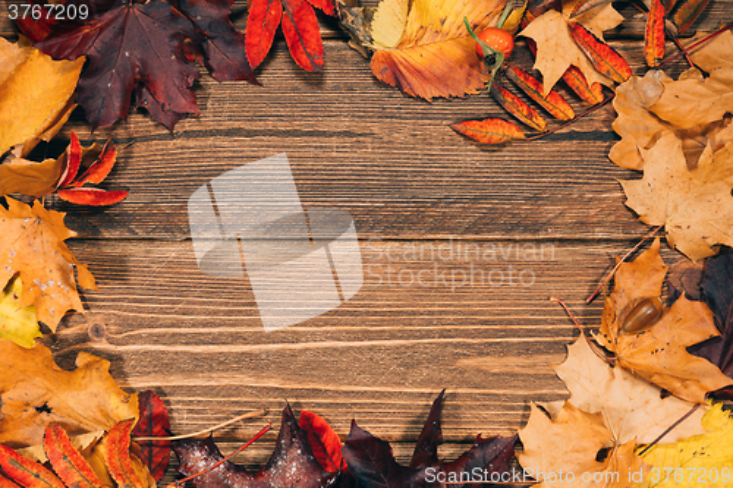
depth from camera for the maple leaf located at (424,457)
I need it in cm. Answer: 25.1 centimetres.
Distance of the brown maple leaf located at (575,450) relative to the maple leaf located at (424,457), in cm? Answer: ~8.1 centimetres
